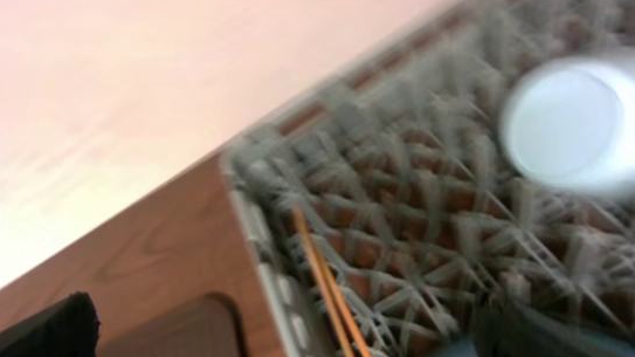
With respect to the gripper tips, the lateral displacement of the white cup is 21.9 centimetres to the right.
Measured from the camera, the white cup is 27.5 centimetres away.
